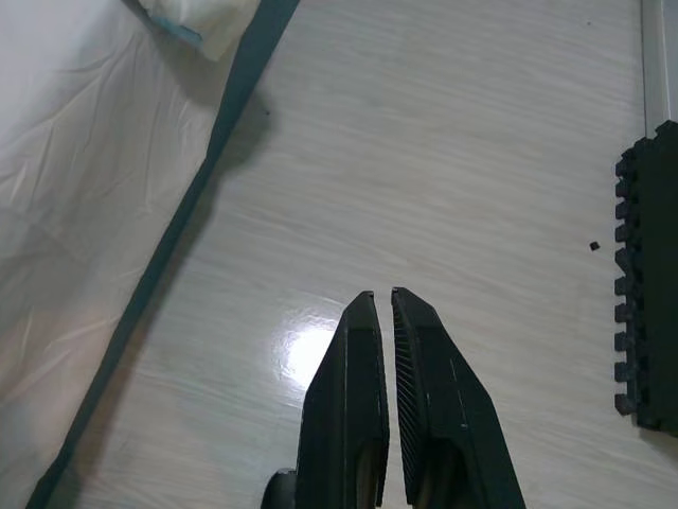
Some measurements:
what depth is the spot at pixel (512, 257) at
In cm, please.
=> 84.7
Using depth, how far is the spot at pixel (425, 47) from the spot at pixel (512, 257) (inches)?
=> 20.6
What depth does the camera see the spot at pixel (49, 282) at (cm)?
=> 47.8
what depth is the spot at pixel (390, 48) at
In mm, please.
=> 976
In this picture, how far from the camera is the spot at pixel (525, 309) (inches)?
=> 32.3
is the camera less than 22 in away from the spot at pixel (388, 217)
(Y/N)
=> N.
